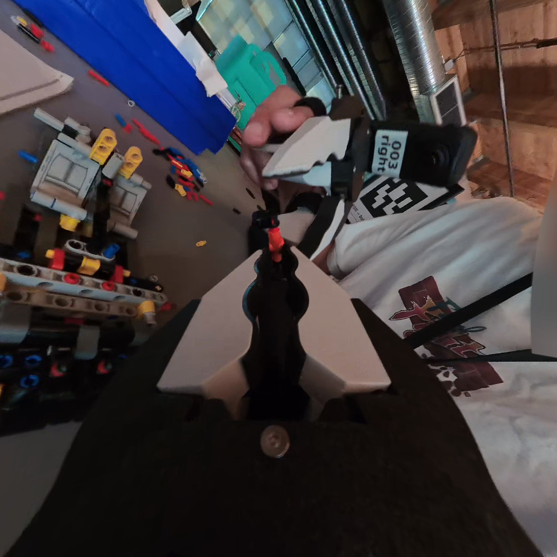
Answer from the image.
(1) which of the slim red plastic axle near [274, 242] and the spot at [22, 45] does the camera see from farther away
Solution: The spot at [22, 45].
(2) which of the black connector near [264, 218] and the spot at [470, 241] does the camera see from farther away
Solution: The spot at [470, 241].
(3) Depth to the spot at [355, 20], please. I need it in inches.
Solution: 147.0in.
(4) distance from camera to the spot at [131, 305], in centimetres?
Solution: 14.3cm.
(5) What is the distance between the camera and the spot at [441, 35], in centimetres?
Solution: 307.3cm.
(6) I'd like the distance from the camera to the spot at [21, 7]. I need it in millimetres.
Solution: 268mm.
